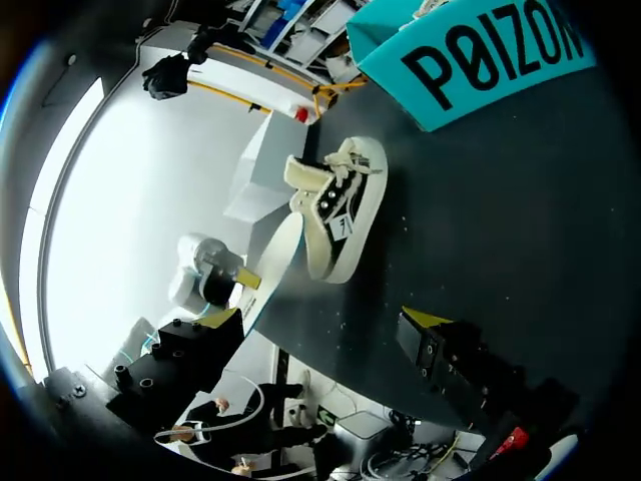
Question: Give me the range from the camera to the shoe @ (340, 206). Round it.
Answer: 30 cm

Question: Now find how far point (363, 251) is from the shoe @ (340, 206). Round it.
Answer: 8 cm

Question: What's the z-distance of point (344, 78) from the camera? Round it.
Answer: 196 cm

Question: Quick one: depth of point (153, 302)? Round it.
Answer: 110 cm

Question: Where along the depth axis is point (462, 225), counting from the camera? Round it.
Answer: 21 cm

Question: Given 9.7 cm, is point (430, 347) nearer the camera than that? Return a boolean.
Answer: true

